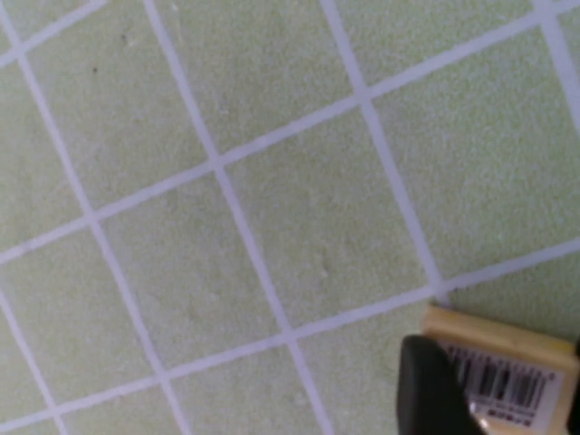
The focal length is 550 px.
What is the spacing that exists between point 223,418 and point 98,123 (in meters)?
0.086

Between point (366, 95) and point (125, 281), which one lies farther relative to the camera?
point (125, 281)

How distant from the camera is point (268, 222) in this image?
0.451 ft

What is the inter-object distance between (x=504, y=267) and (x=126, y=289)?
0.097 m

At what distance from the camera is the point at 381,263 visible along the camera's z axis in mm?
132

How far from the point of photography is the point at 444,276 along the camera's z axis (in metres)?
0.128

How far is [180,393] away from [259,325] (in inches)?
1.25

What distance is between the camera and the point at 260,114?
0.438 ft

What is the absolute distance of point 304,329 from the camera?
0.458 feet

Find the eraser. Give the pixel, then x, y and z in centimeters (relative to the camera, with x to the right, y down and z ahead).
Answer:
(507, 366), at (4.8, 3.0, 12.1)

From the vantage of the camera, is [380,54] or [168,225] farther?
[168,225]

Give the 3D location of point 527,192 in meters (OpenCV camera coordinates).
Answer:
(0.052, -0.008, 0.120)

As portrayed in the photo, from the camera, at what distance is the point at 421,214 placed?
12.7cm

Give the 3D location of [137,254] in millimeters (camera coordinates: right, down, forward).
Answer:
(-41, 7, 149)

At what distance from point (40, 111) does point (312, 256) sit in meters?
0.084

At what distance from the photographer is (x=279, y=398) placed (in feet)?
0.475

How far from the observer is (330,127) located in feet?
0.424
